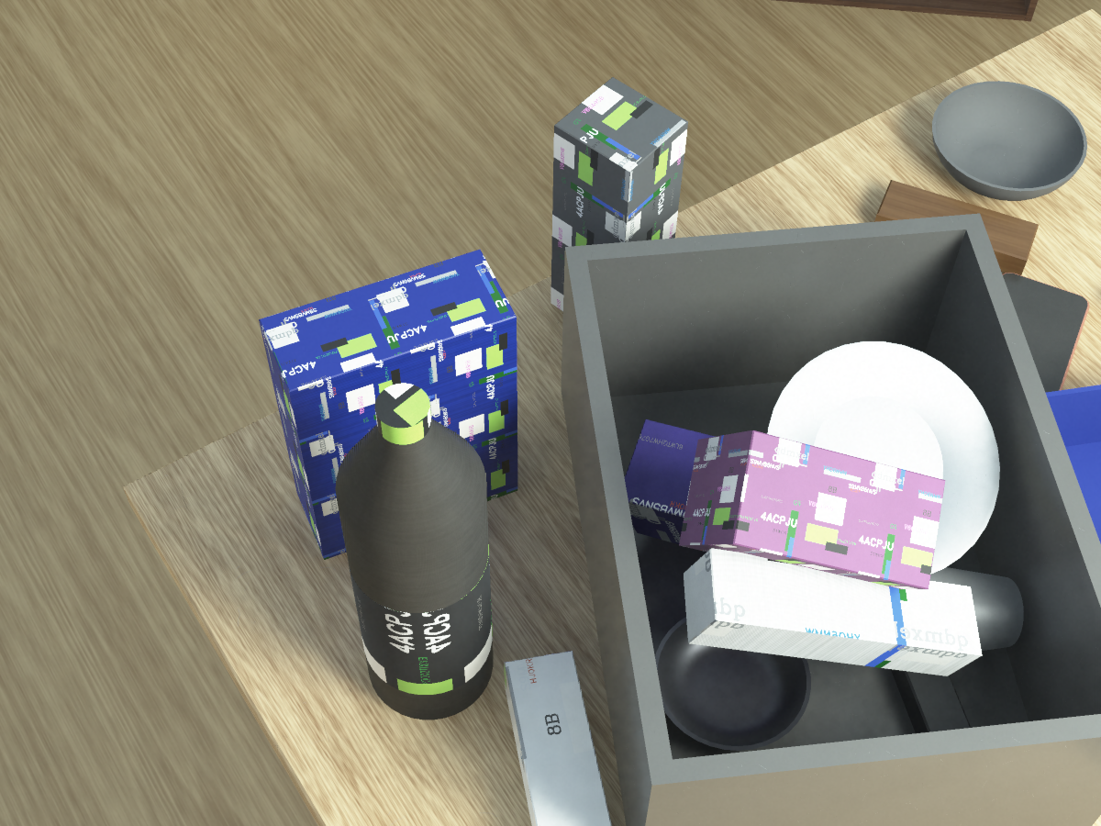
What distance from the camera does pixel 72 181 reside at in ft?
8.413

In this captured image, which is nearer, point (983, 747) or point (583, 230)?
point (983, 747)

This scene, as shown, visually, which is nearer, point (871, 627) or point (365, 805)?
point (871, 627)

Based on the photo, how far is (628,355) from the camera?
3.962ft

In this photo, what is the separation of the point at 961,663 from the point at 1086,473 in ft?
0.928

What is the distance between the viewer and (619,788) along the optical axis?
106.7 centimetres

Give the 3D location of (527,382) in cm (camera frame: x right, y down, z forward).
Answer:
(-1.9, -2.4, 126.1)

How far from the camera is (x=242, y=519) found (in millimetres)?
1185

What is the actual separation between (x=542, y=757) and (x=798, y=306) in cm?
38.7

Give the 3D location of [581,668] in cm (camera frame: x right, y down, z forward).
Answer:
(2.2, 18.0, 111.7)

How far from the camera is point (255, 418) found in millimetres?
2301

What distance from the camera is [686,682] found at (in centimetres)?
110.4

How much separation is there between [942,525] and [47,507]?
1.500 meters

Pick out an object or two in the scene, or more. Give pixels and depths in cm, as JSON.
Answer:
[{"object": "box", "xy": [828, 615], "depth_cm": 96.2}]

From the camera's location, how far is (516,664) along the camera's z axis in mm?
1074

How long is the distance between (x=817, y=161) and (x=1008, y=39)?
1555 millimetres

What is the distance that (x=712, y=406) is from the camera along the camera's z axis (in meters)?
1.246

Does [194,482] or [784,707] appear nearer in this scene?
[784,707]
